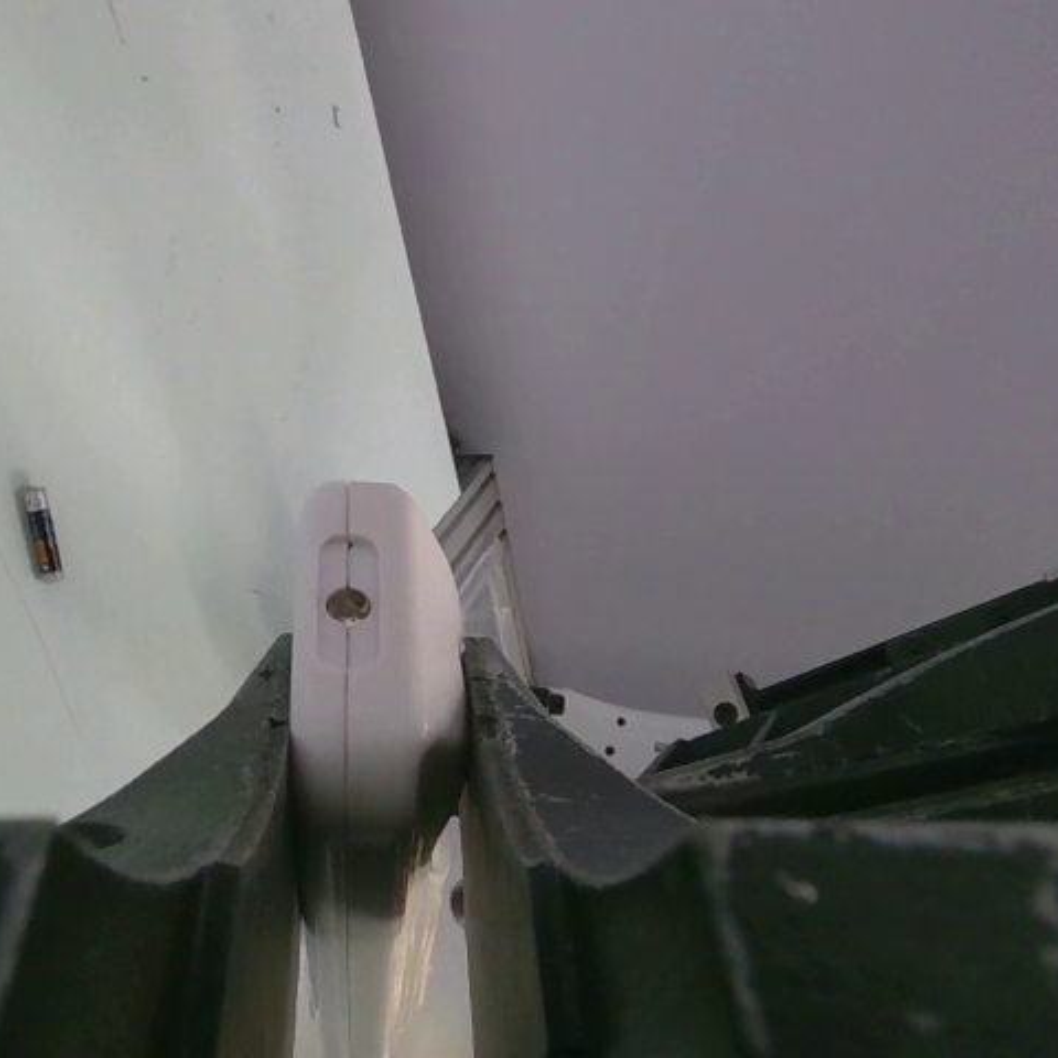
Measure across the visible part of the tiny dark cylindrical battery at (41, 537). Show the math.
Physical size ≈ 4.4 cm
Edges: (31, 485), (50, 580)
Apparent size = √((50 − 31)² + (580 − 485)²) = 97 px
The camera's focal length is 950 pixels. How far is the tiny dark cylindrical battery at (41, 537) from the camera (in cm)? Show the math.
Depth = focal length × physical size ÷ apparent size = 950 × 4.4 ÷ 97 = 43.1 cm
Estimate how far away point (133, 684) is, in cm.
47.6
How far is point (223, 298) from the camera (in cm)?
53.7
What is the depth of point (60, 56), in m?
0.432
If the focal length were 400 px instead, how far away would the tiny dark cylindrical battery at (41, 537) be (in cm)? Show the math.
Depth = focal length × physical size ÷ apparent size = 400 × 4.4 ÷ 97 = 18.1 cm
